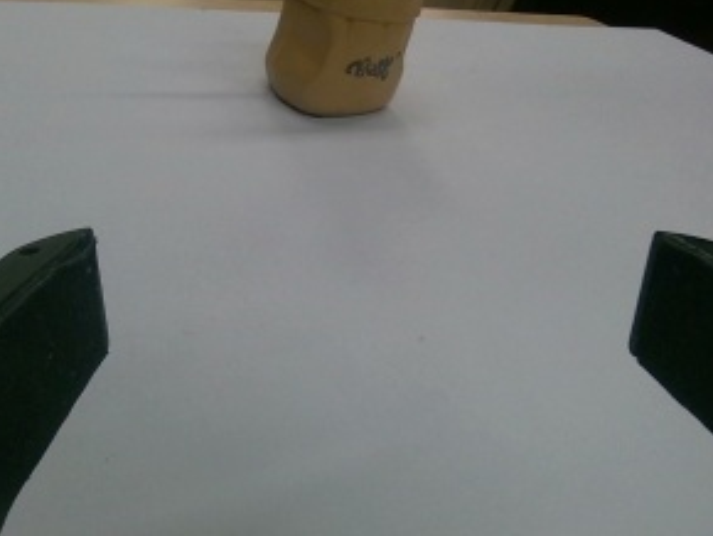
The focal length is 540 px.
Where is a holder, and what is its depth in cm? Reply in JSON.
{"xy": [345, 38], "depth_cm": 28.7}
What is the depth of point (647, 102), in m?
0.454
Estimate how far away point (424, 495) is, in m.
0.151
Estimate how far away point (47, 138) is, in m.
0.249
